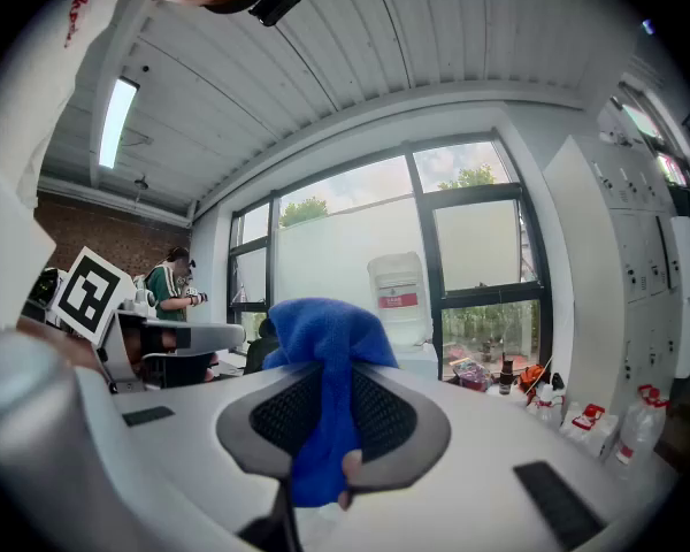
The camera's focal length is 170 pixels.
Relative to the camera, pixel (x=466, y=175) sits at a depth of 1.3 m.
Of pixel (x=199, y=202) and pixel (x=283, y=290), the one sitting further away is pixel (x=199, y=202).
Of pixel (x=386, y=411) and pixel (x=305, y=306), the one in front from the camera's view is pixel (x=386, y=411).
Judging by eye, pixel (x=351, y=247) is 1.6 m from the camera.
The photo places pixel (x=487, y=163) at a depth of 1.2 m.
